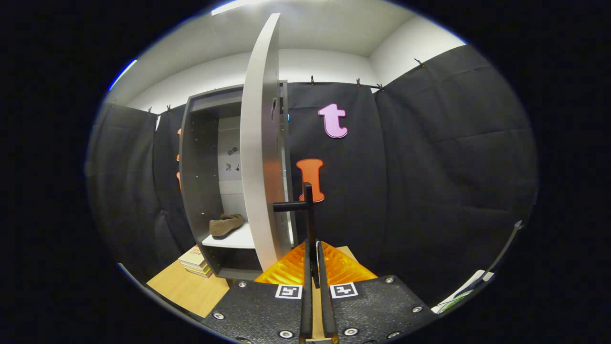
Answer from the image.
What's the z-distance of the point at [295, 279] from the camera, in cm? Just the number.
7.3

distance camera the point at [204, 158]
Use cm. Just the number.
32.6

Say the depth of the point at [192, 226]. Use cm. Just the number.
25.4

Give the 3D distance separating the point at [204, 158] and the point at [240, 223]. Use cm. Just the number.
21.2

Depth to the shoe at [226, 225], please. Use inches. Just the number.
12.8

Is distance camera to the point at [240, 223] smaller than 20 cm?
no

